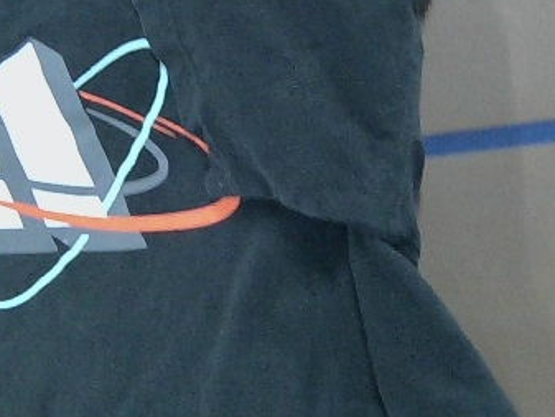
<question>Depth reading at the surface at <534, 70> (inches)? Leave out the unit.</question>
<answer>12.7</answer>
<question>Straight-line distance, the surface at <394, 335> to the surface at <443, 101> (inches)? Leave out the unit.</question>
<answer>4.0</answer>
<question>distance from camera to the surface at <226, 238> (inches)? Leave out the unit.</question>
<answer>14.2</answer>
<question>depth of the surface at <112, 157>
Measure in inches. Leave out the unit.</question>
<answer>14.9</answer>
<question>Which is closer: the surface at <359, 201>, the surface at <297, 229>?</question>
<answer>surface at <359, 201></answer>
<question>In three-dimensional space, how far apart are the surface at <112, 157> and the surface at <297, 229> (inches)? Leave out the unit.</question>
<answer>4.1</answer>
<question>Estimate the camera's range to the surface at <443, 101>. Measure in inches. Leave out the unit.</question>
<answer>13.1</answer>
